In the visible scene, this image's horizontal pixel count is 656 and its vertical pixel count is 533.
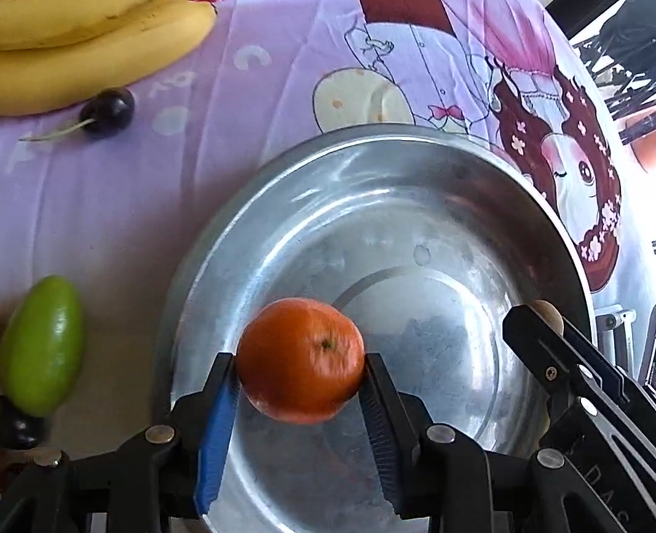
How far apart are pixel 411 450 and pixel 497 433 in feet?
0.482

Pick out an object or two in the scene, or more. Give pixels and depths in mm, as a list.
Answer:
- green mango (41, 345): 103 mm
- steel bowl (513, 190): 181 mm

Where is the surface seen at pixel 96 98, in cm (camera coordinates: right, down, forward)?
(-10.0, -7.5, 13.1)

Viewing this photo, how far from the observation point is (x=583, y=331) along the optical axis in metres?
0.184

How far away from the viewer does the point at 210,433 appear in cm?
7.6

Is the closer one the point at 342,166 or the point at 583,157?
the point at 342,166

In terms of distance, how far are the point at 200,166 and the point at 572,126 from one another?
0.292m

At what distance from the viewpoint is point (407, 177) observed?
17.6 cm

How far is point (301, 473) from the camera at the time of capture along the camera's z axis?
0.149 meters

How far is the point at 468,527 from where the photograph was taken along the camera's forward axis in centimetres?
5.0

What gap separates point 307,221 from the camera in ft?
0.532

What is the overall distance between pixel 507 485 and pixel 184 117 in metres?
0.184

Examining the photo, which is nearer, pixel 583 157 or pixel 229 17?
pixel 229 17

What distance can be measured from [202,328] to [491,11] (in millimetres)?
348

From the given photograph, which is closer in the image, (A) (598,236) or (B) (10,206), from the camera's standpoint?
(B) (10,206)

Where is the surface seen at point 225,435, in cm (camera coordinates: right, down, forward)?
(-2.6, 4.3, 8.7)

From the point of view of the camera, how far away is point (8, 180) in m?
0.127

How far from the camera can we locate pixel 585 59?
2.546 ft
